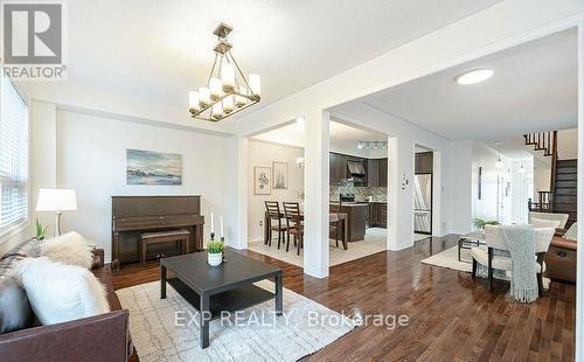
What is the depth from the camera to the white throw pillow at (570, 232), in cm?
386.1
